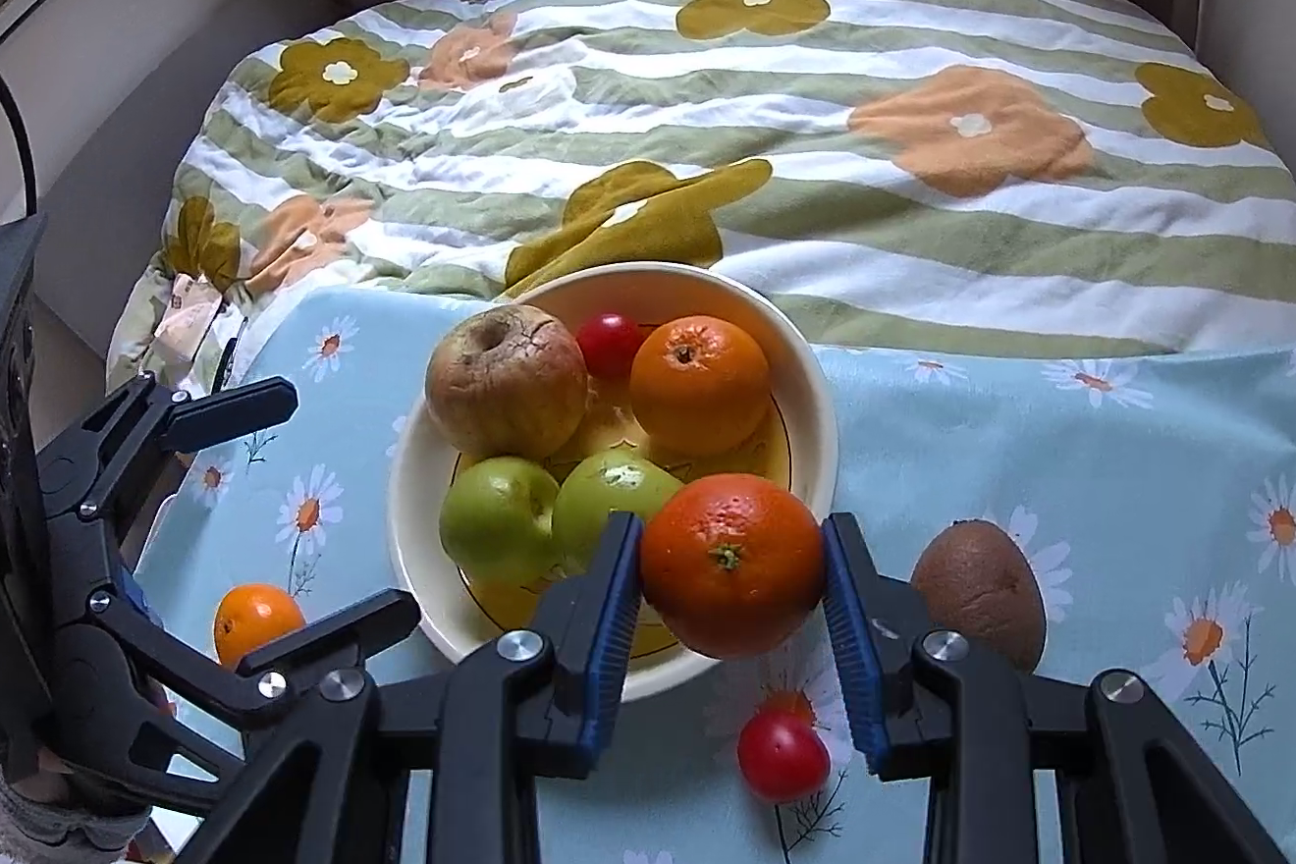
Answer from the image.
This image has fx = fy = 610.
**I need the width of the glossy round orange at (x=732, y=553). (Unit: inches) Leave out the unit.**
1.3

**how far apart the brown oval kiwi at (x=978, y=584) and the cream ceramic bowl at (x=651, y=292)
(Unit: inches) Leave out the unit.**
7.6

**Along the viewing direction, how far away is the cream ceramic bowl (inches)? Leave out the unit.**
11.2

